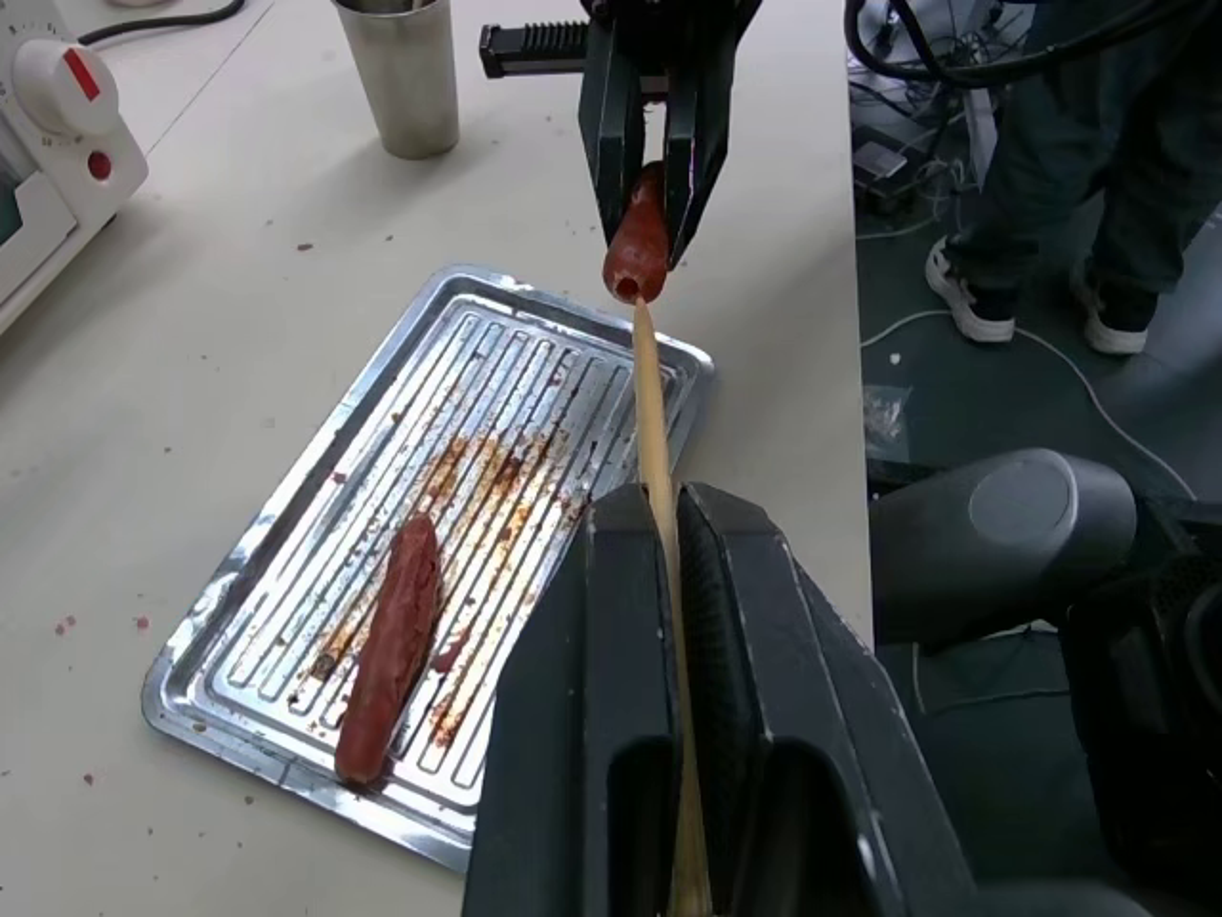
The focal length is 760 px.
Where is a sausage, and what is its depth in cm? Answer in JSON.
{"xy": [405, 616], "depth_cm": 26.6}
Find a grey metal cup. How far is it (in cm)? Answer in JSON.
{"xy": [401, 39], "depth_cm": 39.4}
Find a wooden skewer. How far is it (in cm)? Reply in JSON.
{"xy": [690, 877], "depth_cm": 6.9}
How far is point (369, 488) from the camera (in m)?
0.313
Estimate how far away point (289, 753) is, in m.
0.246
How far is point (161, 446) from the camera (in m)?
0.332
